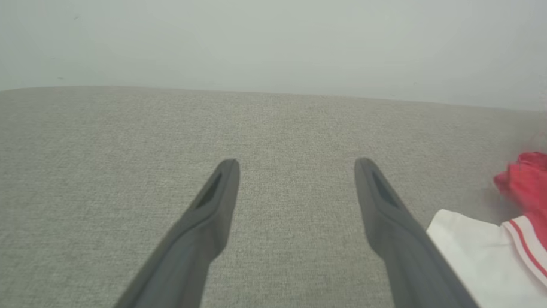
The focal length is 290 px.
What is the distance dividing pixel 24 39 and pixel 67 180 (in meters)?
0.442

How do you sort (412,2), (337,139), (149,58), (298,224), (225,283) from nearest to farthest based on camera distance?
(225,283) < (298,224) < (337,139) < (412,2) < (149,58)

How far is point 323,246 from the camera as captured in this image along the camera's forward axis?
0.196m

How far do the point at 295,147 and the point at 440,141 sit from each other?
0.549 feet

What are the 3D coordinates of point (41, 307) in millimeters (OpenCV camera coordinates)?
(-124, 82, 166)

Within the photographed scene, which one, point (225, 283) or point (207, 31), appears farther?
point (207, 31)

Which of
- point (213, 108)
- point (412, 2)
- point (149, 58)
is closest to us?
point (213, 108)

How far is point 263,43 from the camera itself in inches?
20.57

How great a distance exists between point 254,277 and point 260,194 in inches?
2.68

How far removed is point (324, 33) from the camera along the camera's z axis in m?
0.511

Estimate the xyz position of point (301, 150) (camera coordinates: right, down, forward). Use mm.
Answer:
(26, -3, 281)

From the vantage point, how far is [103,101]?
0.365 metres

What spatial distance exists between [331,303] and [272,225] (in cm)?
6.5

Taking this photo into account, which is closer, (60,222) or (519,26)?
(60,222)

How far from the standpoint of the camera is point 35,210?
219 mm

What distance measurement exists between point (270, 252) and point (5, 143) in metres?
0.270

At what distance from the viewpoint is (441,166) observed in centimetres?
26.8

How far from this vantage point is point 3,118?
1.065 ft

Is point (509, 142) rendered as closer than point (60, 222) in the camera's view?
No

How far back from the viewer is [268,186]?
0.240 metres

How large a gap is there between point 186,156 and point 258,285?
13.9 centimetres

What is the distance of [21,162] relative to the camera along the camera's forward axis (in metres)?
0.261

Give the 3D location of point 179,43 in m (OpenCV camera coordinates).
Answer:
(-0.163, -0.194, 0.525)
